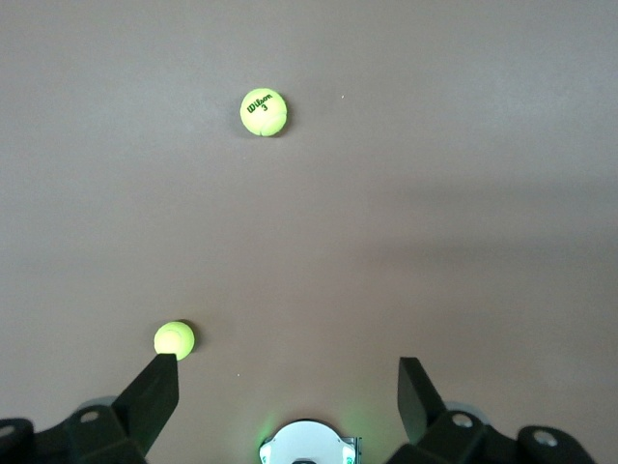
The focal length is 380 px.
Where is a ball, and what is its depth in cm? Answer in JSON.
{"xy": [263, 108], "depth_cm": 53.4}
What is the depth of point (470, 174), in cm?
60.8
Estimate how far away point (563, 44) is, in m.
0.56
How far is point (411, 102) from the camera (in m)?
0.58
